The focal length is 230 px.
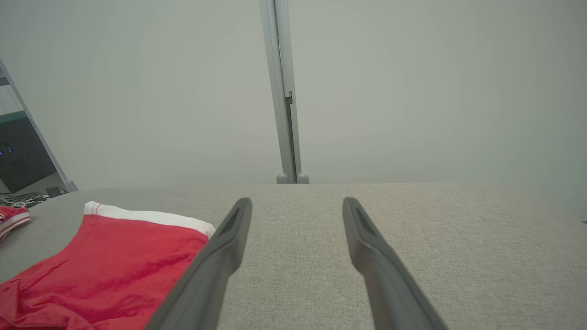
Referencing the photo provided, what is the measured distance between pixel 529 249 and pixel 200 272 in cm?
35.5

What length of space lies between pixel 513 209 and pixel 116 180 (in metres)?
1.22

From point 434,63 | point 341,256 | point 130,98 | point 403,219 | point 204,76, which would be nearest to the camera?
point 341,256

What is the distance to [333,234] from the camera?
294 mm

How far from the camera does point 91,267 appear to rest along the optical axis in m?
0.21

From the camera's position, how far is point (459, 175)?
68.8cm

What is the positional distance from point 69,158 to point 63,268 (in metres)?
1.02

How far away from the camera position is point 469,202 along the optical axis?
343 millimetres

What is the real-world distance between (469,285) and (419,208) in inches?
5.41

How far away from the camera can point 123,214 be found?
26.1 cm

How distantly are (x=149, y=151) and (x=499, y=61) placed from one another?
110.1 cm

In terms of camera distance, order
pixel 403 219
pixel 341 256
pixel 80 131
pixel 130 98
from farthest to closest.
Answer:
pixel 80 131 → pixel 130 98 → pixel 403 219 → pixel 341 256

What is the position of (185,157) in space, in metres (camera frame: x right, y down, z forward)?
(-0.393, -0.095, 0.823)

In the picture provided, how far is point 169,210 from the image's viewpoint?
1.288 ft

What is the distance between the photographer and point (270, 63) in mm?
632

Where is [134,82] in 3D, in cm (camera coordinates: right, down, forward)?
(-51.3, -32.7, 71.9)

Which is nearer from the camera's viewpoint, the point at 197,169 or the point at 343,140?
the point at 343,140

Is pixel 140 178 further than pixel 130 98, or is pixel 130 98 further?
pixel 140 178

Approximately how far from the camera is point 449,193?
1.228 ft

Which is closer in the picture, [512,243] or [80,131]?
[512,243]

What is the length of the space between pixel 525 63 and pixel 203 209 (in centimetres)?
81.1

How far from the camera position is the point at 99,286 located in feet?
0.65

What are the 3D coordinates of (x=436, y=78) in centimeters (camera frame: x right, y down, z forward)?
(37.3, -27.2, 57.7)
